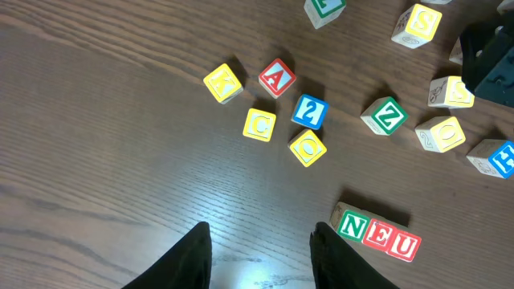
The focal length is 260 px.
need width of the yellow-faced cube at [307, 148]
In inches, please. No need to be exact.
around 1in
